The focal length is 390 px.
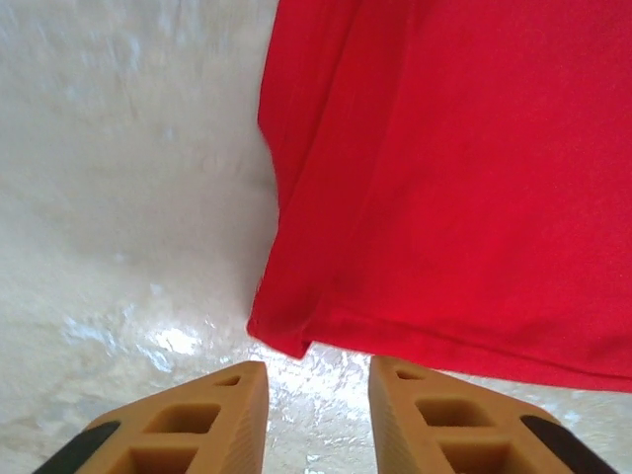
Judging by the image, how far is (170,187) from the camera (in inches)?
4.93

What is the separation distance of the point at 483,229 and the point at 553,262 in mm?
29

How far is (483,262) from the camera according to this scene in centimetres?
12.9

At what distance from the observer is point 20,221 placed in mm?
124

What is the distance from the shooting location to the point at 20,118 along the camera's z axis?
0.119m

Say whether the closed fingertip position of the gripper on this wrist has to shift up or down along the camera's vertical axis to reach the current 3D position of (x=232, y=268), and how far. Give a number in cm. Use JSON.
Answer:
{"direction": "up", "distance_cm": 2.3}

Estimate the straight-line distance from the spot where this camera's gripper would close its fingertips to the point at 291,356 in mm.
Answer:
44

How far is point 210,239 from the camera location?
0.128 m

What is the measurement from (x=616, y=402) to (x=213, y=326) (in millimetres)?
156

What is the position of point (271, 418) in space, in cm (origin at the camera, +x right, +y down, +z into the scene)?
(-1.5, 6.7, 13.9)

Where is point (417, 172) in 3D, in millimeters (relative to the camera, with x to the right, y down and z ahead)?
(34, -20, 124)

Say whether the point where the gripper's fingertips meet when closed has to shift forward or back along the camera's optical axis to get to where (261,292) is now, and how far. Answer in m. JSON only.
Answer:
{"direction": "forward", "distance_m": 0.037}

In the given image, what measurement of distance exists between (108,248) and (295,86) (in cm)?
8.1

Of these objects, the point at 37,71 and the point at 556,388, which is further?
the point at 556,388

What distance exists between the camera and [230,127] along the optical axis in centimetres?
12.4

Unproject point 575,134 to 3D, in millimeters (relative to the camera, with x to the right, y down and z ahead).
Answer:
(87, -33, 126)

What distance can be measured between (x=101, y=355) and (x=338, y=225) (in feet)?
0.306

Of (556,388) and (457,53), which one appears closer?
(457,53)

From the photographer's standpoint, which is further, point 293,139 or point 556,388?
point 556,388

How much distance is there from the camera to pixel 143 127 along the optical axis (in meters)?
0.122

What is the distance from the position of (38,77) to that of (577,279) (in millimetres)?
189

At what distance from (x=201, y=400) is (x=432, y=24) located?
12.2cm

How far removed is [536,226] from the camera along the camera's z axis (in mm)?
129

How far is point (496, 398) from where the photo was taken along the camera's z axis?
69 millimetres

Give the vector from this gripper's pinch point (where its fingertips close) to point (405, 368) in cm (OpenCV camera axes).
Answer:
(1.9, -0.5, -1.1)
